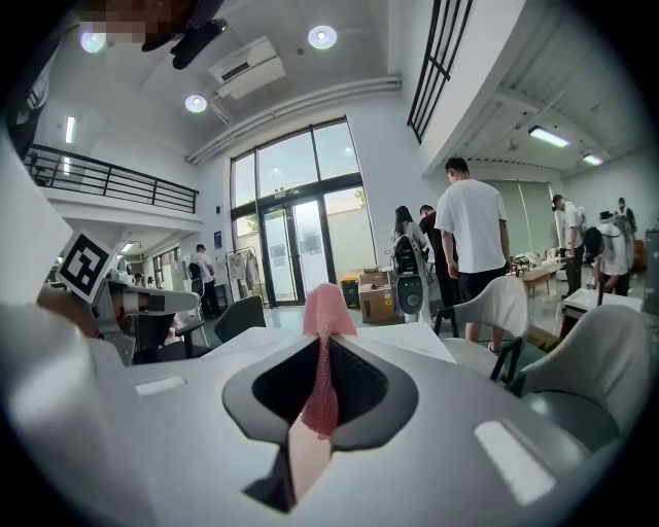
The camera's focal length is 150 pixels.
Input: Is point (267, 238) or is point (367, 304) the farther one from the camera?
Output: point (267, 238)
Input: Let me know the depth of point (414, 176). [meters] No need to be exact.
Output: 2.5
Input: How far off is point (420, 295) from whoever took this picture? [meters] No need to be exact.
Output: 1.6
